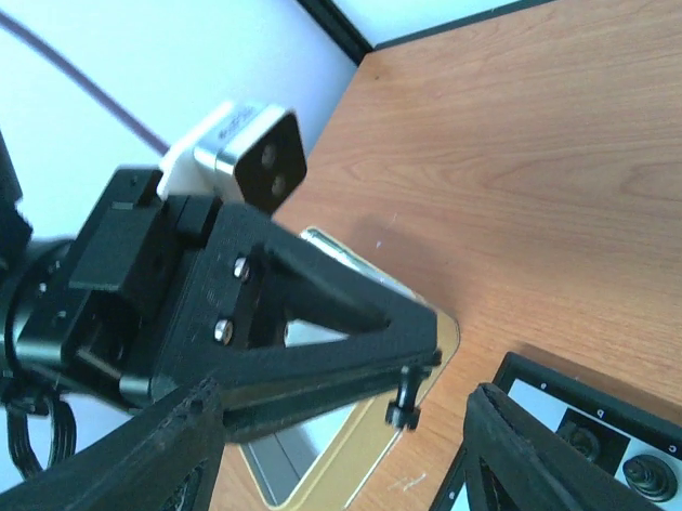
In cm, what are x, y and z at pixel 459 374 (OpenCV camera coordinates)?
(8.5, 8.5, 30.2)

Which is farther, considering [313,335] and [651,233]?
[313,335]

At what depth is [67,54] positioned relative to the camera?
0.48 metres

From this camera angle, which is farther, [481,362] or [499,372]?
[481,362]

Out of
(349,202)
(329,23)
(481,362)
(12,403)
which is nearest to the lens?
(12,403)

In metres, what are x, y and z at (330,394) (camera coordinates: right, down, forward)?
(-0.003, 0.047, 0.143)

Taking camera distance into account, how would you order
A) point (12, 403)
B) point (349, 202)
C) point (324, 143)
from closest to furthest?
point (12, 403), point (349, 202), point (324, 143)

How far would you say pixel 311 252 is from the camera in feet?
0.45

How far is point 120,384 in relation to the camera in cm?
11.0

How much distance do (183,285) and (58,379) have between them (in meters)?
0.04

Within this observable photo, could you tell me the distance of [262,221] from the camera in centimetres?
14.0

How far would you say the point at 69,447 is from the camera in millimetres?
144

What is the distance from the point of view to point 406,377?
0.451 ft

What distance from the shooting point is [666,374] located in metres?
0.22

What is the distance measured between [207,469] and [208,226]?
7.3 cm

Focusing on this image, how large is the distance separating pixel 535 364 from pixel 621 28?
289 millimetres

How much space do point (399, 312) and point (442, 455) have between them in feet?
0.65

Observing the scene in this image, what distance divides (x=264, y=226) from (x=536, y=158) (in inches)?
11.09

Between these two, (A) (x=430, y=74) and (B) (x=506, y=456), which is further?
(A) (x=430, y=74)

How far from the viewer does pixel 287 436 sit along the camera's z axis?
0.38 m

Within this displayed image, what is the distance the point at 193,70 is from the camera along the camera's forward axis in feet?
1.84

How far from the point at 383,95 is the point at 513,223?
29.8cm

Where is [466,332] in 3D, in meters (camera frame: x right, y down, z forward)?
(0.093, 0.057, 0.313)
